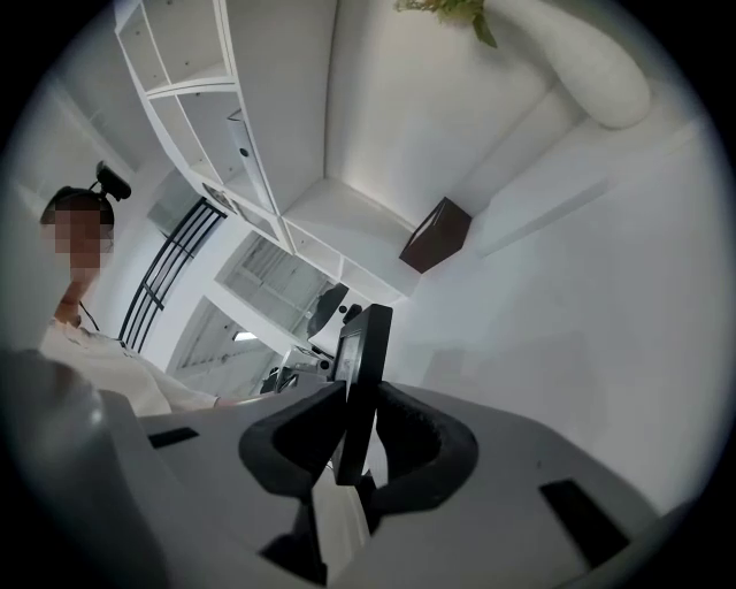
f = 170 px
> How far off is the point at (375, 232) from whoever took this picture?
22.5 inches
> Depth of the point at (377, 354) from the viewer?
4.1 inches
> The point at (281, 283) is how far from the camera?
148.6 inches
